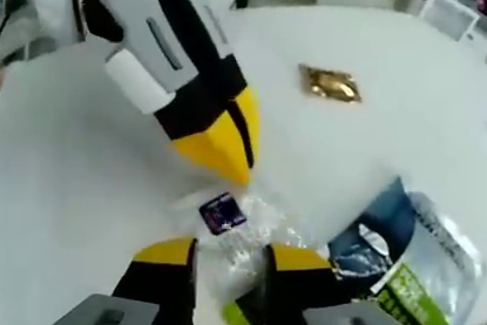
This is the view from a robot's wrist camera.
Check whether the width of the sachet at column 227, row 224 is under 3.3 cm.
1. No 2. Yes
Answer:
2
